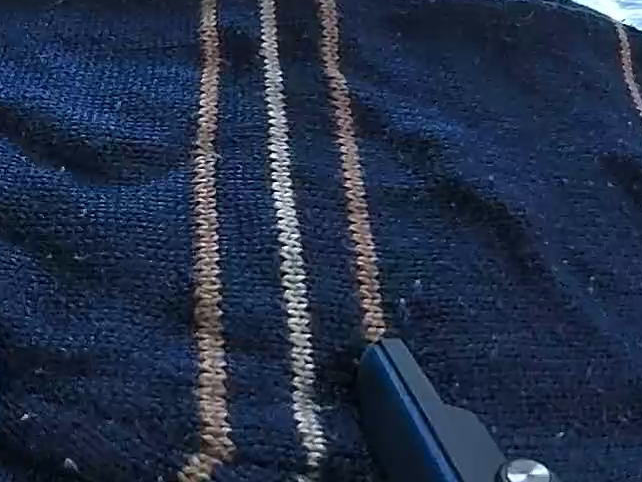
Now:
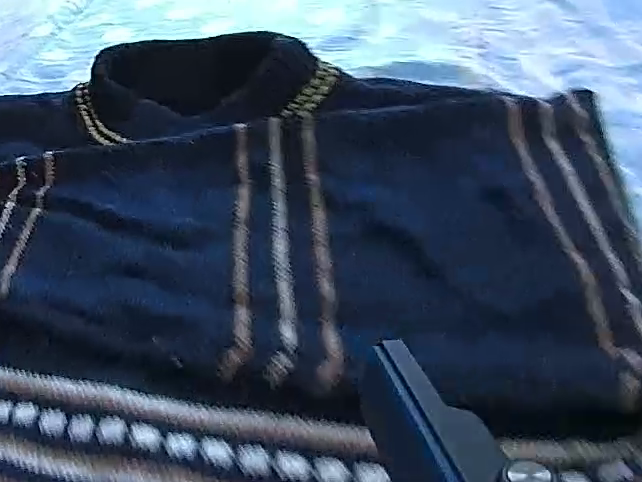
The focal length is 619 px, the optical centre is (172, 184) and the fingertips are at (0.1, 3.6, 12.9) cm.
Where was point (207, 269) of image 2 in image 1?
[138, 234]
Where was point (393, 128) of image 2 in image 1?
[461, 16]
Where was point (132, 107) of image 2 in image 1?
out of view
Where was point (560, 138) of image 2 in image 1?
out of view
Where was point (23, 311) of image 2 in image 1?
out of view
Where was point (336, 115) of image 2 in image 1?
out of view
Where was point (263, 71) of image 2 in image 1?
out of view
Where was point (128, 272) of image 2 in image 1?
out of view
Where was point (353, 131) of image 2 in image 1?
[399, 7]
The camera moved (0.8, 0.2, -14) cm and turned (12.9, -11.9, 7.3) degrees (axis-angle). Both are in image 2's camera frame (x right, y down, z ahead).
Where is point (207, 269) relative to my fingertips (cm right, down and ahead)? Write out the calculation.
Match in image 1: (138, 234)
Lens distortion: small
With the camera's turn undone = (138, 234) rotated by (-12.9, 11.9, -7.3) degrees = (285, 377)
Shift in y = 377 - 269 = 108 px
Pixels from centre = 377 - 184 = 193 px
Depth = (focal length × move down - pixels from centre × move ahead) / shift = (619 × 0.2 - 193 × (-14)) / 108 = (123.8 - (-2702)) / 108 = 2825.8 / 108 = 26.2 cm
Right of the camera = (x - centre x) × depth / focal length = (207 - 172) × 26.2 / 619 = 1.5 cm
Down from the camera = (y - centre y) × depth / focal length = (269 - 184) × 26.2 / 619 = 3.6 cm
From the fingertips = (right, down, depth) - fingertips = (1.5, 3.6, 26.2) - (0.1, 3.6, 12.9) = (1.4, 0.0, 13.3) cm
Between the fingers? no
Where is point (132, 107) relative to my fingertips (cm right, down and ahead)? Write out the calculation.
Match in image 1: out of view, so can't triangulate
Depth ≈ 38.1 cm
Right of the camera = (x - centre x) × depth / focal length = (132 - 172) × 38.1 / 619 = -2.5 cm
Down from the camera = (y - centre y) × depth / focal length = (107 - 184) × 38.1 / 619 = -4.7 cm
From the fingertips = (right, down, depth) - fingertips = (-2.5, -4.7, 38.1) - (0.1, 3.6, 12.9) = (-2.6, -8.3, 25.2) cm
Between the fingers? no
